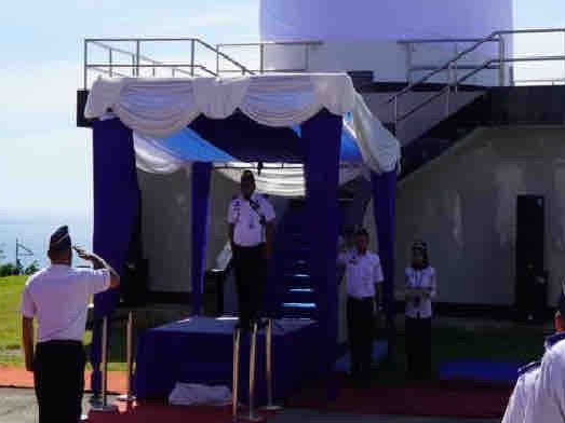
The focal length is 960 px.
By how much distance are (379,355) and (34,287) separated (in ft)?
24.0

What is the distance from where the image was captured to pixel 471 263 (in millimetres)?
17245

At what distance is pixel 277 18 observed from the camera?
20.9m

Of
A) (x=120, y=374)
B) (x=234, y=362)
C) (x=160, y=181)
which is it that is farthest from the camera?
(x=160, y=181)

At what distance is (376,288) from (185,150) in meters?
3.62

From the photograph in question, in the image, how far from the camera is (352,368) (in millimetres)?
11989

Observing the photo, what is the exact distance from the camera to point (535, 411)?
299cm

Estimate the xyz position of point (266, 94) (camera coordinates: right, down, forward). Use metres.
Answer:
(-0.17, -1.30, 10.71)

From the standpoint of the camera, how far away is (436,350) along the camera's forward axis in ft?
47.1

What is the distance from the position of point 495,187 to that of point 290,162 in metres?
4.04

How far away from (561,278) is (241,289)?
273 inches

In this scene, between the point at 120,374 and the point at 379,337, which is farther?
the point at 379,337

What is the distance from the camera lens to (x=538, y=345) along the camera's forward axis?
14399 mm

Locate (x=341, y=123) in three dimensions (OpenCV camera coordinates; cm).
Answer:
(68, -100, 1090)

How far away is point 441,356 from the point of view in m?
13.8

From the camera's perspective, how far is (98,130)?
11272 mm

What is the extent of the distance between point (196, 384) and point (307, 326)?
5.98ft

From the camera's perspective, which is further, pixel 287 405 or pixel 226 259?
pixel 226 259

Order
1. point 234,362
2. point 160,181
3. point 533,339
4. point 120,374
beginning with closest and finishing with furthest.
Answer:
point 234,362 < point 120,374 < point 533,339 < point 160,181

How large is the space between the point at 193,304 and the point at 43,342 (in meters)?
7.41

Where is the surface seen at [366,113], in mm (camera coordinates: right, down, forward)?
(1097, -1270, 12408)

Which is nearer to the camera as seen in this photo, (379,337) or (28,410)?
(28,410)

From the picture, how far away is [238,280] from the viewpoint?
40.6ft
